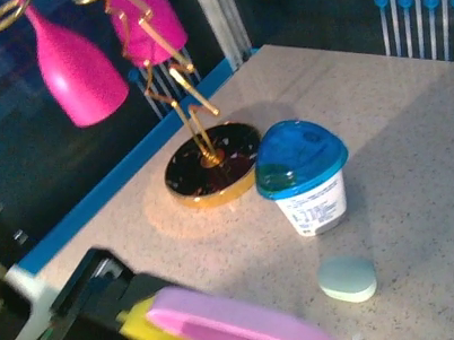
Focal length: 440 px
Does the mint pebble-shaped case located at (348, 279) fit in 7 cm of space side to side? Write 1 for yes and 0 for no.

1

Would you say the blue-lidded cup located at (304, 177) is wider than 20 cm? Write 1 for yes and 0 for no.

0

Say the depth of the blue-lidded cup located at (304, 177).

Around 43.1 cm.

Can you estimate how far the blue-lidded cup located at (304, 177) is from the mint pebble-shaped case located at (348, 279)?

Approximately 10.8 cm.

